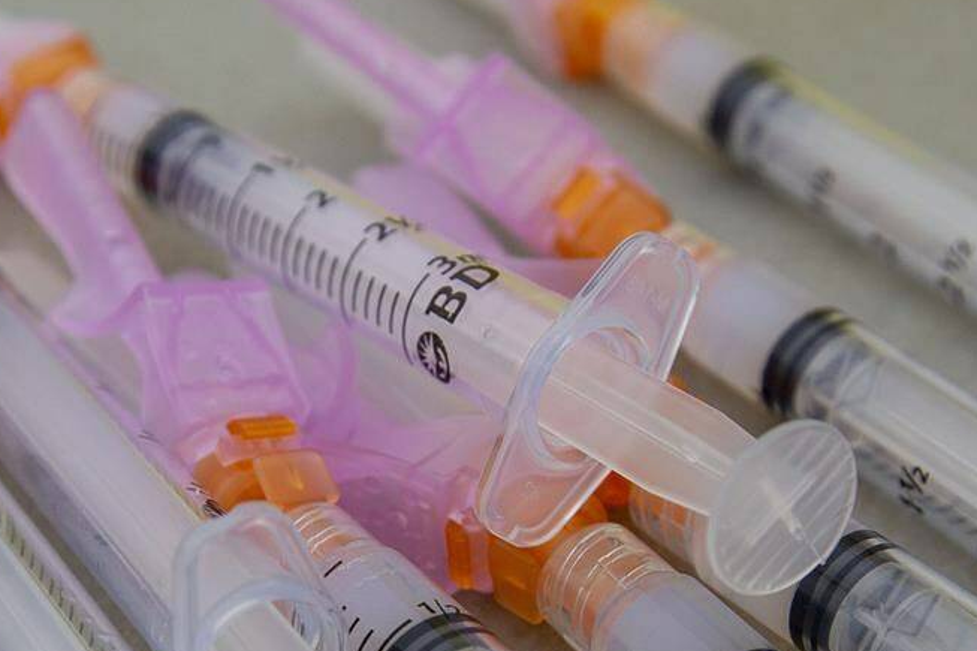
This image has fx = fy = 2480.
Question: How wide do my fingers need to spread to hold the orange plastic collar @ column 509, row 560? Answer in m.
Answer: About 0.008 m

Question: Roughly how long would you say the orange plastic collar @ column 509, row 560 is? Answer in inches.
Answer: About 0.5 in

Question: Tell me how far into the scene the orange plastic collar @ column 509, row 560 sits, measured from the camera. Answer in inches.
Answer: About 7.0 in

